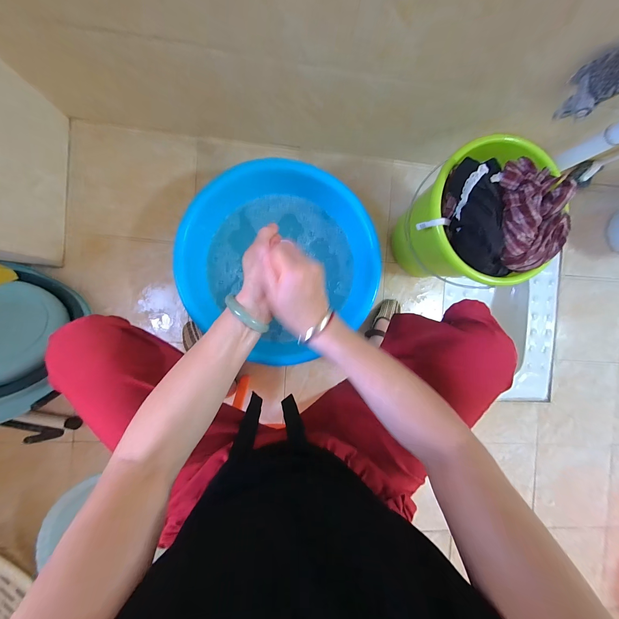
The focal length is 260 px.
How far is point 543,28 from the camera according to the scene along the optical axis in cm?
43.7

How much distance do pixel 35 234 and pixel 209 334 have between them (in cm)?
67.4

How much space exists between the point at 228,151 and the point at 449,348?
778 mm

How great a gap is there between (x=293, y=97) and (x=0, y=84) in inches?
23.59

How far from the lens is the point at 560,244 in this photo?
1.777 feet

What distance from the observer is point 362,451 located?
0.45 meters

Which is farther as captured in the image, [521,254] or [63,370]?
[521,254]

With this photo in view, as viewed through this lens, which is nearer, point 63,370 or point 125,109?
point 63,370

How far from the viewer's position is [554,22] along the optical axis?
0.43m

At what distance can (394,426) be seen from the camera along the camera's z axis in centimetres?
30.2

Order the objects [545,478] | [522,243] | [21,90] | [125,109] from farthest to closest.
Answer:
[545,478] → [125,109] → [21,90] → [522,243]

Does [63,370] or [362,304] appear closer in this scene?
[63,370]

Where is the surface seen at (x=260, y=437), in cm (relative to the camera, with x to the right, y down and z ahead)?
(-8.4, 21.8, 45.0)

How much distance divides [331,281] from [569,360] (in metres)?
0.89

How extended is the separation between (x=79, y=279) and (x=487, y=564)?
99.3 cm

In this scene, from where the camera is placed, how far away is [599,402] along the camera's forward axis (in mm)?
923

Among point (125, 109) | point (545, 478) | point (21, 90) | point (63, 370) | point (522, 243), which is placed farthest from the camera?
point (545, 478)

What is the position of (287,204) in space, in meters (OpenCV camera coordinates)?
(-0.061, -0.291, 0.734)

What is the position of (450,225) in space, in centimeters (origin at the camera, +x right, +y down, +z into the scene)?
(31.2, -18.6, 58.6)

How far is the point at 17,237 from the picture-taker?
0.60 meters

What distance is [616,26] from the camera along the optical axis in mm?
420

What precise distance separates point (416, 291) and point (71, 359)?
849mm

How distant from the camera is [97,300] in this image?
74.7 cm
